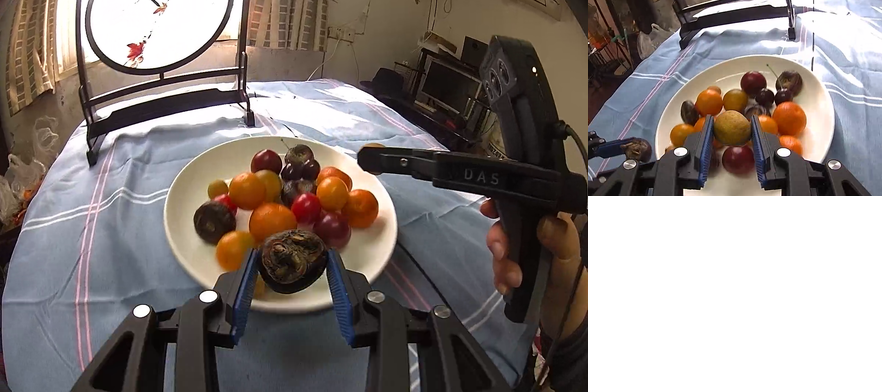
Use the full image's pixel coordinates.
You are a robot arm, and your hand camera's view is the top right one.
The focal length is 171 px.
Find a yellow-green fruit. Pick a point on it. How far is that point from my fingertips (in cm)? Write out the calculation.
Where the fingertips would meet: pixel (734, 123), depth ≈ 12.9 cm
Yellow-green fruit: pixel (732, 127), depth ≈ 11.1 cm
Ahead = object depth - fingertip depth = 11.1 - 12.9 = -1.8 cm
Right of the fingertips ≈ -0.1 cm
Down from the fingertips ≈ -0.3 cm
Straight-line distance = √(ahead² + right² + down²) = √((-1.8)² + (-0.1)² + (-0.3)²) = 1.8 cm
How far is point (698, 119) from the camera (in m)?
0.227
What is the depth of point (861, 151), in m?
0.145
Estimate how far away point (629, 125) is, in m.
0.323
